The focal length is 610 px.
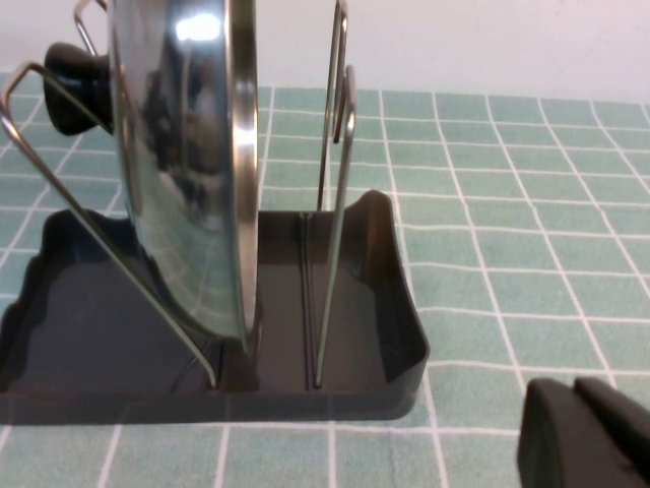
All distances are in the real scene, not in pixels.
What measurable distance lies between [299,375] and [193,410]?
6.0cm

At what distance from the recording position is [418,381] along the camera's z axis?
0.31 m

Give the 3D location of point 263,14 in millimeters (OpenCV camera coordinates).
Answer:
(-54, -220, 562)

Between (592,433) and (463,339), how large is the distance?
0.881 ft

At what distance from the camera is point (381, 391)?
0.979 feet

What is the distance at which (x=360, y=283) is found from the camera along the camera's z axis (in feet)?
1.25

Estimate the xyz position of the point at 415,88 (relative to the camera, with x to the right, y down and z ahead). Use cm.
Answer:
(9.5, -17.2, 63.2)

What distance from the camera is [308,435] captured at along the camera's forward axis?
30.0cm

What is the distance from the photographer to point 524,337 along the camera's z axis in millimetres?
364

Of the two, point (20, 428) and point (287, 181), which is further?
point (287, 181)

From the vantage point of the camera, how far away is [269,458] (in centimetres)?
28.9

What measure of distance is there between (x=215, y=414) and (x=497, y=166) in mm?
331

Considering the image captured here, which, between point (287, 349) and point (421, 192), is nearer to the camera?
point (287, 349)

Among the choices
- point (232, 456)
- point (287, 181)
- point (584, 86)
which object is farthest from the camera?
point (584, 86)

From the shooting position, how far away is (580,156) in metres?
0.54

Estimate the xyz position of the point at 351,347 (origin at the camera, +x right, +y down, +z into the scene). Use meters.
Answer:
(0.016, 0.050, 0.345)

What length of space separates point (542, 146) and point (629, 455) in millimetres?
502

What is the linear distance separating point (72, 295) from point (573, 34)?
520mm

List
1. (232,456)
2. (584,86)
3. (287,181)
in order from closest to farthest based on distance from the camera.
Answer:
1. (232,456)
2. (287,181)
3. (584,86)

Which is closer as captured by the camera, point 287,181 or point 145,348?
point 145,348

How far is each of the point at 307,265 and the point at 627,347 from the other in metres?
0.20

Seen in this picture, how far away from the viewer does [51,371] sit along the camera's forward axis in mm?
314

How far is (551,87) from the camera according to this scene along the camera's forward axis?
0.64 m
